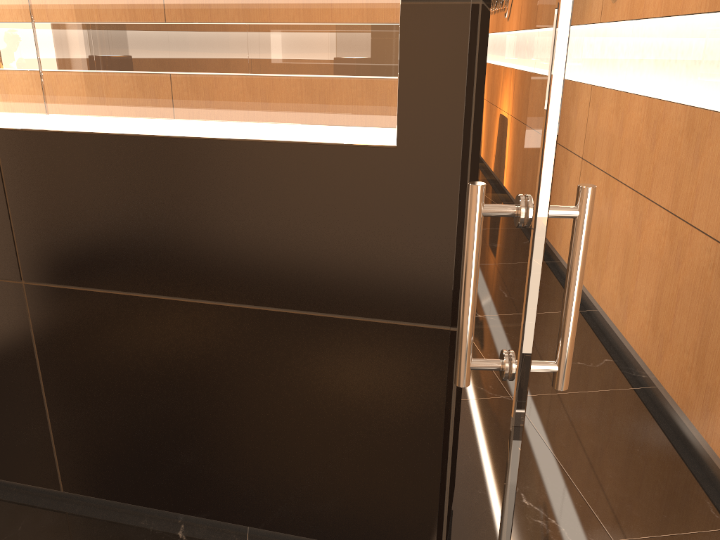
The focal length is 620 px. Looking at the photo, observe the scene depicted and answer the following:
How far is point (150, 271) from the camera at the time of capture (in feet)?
6.56

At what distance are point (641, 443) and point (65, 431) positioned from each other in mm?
2453

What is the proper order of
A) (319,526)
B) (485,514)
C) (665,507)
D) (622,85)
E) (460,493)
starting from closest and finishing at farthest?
(485,514) < (460,493) < (319,526) < (665,507) < (622,85)

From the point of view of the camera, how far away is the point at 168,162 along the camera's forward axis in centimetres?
186

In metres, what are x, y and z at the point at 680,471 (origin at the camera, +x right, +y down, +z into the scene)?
(1.37, 0.86, 2.67)

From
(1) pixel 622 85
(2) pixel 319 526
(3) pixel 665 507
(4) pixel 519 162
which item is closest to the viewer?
(4) pixel 519 162

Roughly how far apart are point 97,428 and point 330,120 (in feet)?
4.74

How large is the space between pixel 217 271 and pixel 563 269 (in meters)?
3.75

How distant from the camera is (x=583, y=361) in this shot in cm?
359

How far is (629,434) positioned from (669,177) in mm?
1279

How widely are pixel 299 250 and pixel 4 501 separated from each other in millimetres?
1677

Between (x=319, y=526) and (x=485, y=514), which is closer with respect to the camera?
(x=485, y=514)

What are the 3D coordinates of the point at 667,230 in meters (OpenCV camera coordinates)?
(1.54, -0.20, 3.13)

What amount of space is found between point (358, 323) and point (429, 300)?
0.23m

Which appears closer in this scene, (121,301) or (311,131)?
(311,131)

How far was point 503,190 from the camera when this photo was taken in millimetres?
1023

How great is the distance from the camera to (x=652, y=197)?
331 cm

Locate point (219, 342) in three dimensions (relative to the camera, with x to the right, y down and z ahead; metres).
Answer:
(-0.46, 0.23, 2.03)

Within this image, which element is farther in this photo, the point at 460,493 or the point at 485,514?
the point at 460,493

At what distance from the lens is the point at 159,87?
1788 millimetres

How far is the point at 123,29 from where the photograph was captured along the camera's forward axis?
1.76 meters

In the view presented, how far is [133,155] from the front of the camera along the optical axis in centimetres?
187

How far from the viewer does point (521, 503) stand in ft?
8.12
